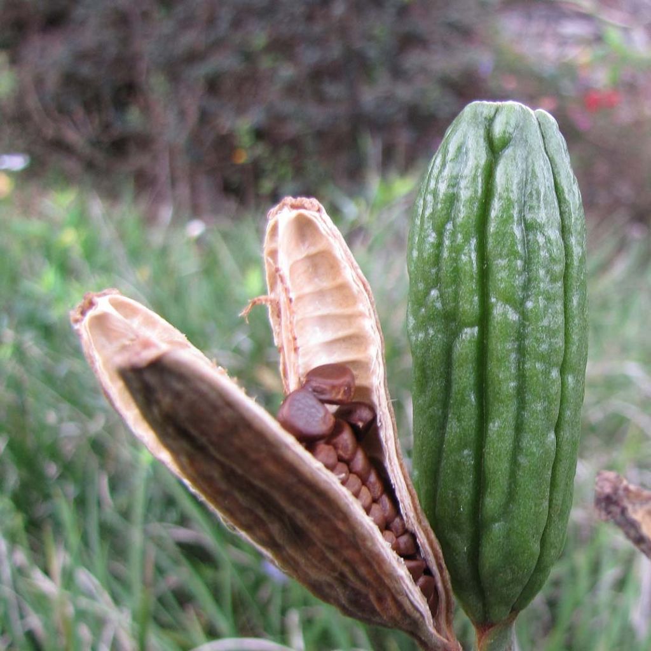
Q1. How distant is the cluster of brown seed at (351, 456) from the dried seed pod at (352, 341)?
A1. Looks like 1.4 cm.

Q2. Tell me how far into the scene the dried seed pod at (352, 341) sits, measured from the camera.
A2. It's about 11.3 cm away.

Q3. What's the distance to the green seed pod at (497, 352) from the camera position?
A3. I'd say 10.4 cm.

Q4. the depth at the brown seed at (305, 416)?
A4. It's roughly 10.2 cm from the lens.

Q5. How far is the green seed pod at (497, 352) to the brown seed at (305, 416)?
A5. Approximately 1.9 cm.

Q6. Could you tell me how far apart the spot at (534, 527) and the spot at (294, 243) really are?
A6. I get 3.8 cm.

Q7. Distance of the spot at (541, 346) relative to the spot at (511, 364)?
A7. Around 0.3 cm.

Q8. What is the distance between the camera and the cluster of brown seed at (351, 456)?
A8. The depth is 10.5 cm.

